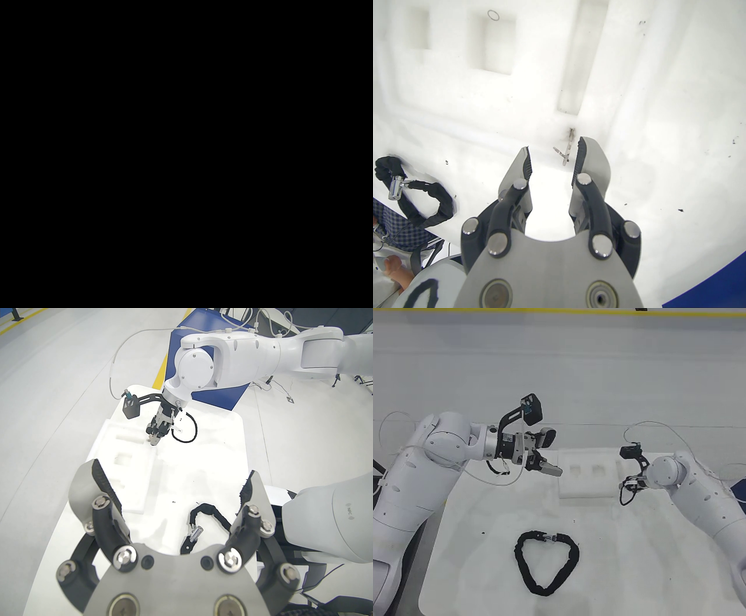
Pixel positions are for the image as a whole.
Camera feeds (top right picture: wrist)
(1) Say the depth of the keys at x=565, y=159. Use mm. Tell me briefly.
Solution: Around 190 millimeters.
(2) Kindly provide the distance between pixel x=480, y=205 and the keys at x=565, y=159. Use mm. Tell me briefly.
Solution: Around 206 millimeters, point to point.
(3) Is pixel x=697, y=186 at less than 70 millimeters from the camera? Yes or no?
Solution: no
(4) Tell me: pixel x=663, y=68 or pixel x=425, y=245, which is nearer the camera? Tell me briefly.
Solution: Pixel x=663, y=68 is closest.
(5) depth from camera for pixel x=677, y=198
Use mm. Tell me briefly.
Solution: The depth is 177 millimeters.
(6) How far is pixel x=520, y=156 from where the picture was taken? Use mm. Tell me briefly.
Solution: Maybe 110 millimeters.
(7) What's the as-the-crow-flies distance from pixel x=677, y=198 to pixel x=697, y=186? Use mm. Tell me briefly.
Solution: Roughly 29 millimeters.
